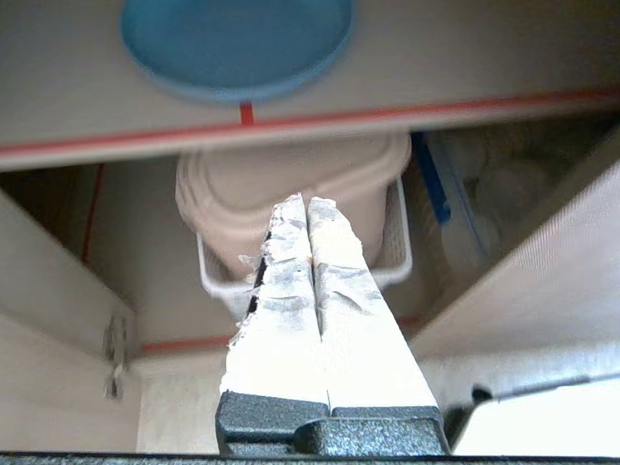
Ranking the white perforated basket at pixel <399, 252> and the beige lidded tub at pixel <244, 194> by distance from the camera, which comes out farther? The white perforated basket
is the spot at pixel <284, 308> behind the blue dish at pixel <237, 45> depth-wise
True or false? False
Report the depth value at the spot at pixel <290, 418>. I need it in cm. 6.3 centimeters
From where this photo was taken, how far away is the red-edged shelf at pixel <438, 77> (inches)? 14.4 inches
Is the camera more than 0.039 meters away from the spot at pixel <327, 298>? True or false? True
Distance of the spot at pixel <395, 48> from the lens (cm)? 37.6 centimeters
